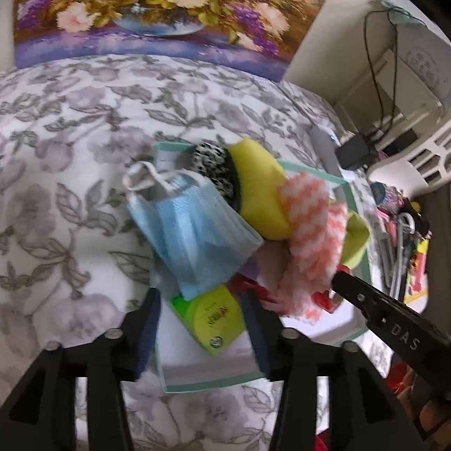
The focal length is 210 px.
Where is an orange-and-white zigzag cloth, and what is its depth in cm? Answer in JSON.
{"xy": [317, 218], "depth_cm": 16.6}
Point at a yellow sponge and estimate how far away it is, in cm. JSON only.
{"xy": [261, 175], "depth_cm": 17.9}
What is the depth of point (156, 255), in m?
0.18
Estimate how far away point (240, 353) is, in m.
0.19
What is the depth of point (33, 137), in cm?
19.2
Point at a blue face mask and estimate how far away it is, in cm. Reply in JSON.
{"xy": [192, 228], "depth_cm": 14.7}
